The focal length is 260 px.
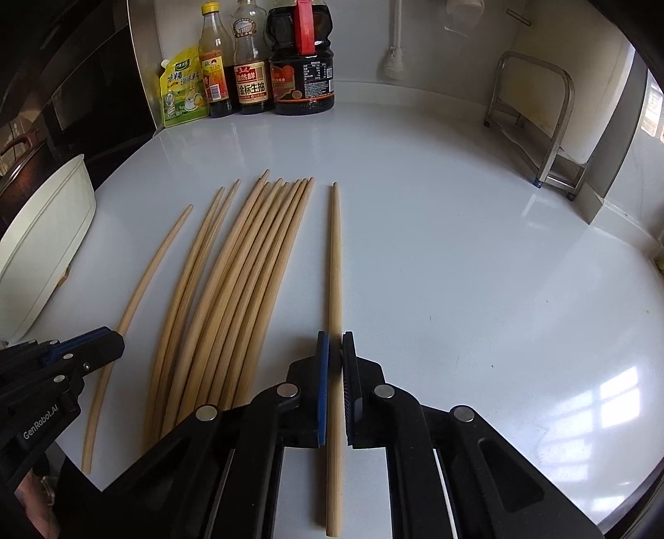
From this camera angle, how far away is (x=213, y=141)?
0.296m

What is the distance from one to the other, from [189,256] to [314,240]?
92 millimetres

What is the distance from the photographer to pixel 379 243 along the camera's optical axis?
171mm

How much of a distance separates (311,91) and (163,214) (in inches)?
10.70

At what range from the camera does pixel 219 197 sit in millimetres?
205

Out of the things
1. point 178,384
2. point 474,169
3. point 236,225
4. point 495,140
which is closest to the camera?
point 178,384

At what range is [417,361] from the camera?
12.4 cm

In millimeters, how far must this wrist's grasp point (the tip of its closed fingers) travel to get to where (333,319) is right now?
19

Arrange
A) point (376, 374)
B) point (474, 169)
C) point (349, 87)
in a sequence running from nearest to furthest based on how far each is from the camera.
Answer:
point (376, 374) < point (474, 169) < point (349, 87)

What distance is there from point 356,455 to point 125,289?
19.8 centimetres

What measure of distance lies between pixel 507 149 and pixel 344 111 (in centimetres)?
26.7

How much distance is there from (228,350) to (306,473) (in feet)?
0.246

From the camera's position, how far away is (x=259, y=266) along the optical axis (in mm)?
157

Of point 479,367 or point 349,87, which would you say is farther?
point 349,87

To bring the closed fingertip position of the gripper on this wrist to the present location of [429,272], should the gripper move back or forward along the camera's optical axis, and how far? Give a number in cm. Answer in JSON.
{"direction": "forward", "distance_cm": 2.7}

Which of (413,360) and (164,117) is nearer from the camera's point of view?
(413,360)

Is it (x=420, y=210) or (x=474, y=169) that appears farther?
(x=474, y=169)

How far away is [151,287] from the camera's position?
0.153 meters

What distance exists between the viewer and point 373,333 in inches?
5.28

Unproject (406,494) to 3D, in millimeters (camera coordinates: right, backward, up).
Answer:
(15, -39, -45)

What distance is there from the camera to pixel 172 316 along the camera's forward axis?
0.134m

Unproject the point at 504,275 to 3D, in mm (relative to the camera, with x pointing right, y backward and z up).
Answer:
(123, -154, 5)

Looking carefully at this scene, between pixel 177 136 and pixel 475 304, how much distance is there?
0.503 m

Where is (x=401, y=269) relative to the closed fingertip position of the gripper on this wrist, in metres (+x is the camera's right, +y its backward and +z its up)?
(0.042, -0.029, 0.045)

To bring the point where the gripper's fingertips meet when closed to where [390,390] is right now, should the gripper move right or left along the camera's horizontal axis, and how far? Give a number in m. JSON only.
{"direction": "right", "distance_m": 0.017}

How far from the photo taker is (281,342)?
132 mm

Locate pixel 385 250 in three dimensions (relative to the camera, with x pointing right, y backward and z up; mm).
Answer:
(35, -167, 22)
